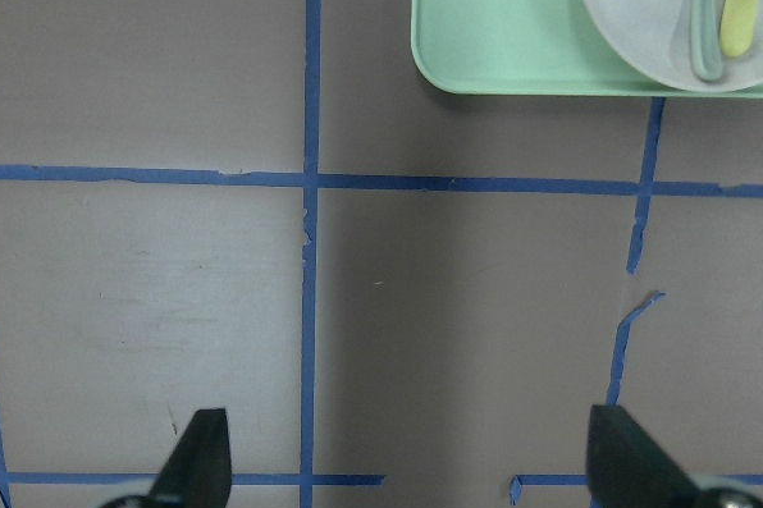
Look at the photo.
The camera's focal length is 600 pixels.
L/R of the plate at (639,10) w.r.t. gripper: Right.
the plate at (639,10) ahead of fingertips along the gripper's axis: 10.9 inches.
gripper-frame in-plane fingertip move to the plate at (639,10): Right by 6.4 inches, up by 6.4 inches.
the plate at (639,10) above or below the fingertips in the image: Above.
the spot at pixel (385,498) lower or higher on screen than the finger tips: Lower.
